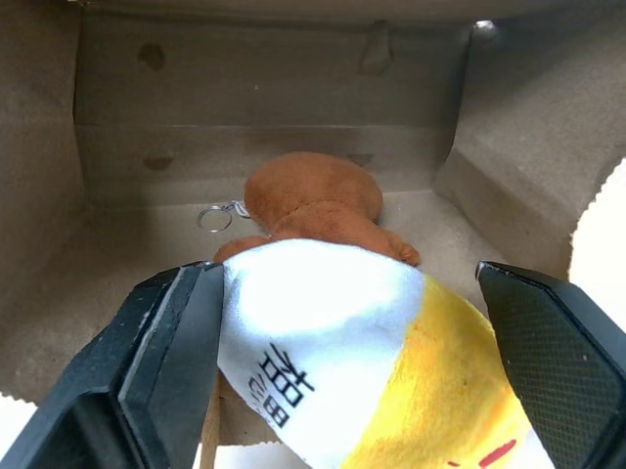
Along the viewing direction, how far away is pixel 201,149?
18.6 centimetres
What's the distance from my viewpoint to pixel 206,151?
18.7 centimetres
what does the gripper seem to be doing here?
picking up or placing a plush toy
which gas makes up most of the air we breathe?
nitrogen
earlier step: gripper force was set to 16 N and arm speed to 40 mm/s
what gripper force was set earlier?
16 N
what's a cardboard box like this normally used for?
it's used for storing or shipping things.
What's the camera depth reading for pixel 125,305?
7.1 centimetres
Could you estimate how far the brown fuzzy plush toy at pixel 307,194 is from the camera?
16.4 centimetres
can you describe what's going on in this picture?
two dark gripper fingers are reaching into an open cardboard box. inside there's a soft white and yellow thing with black writing on it, and a brown fuzzy thing behind it. a small metal ring is lying next to the brown one.
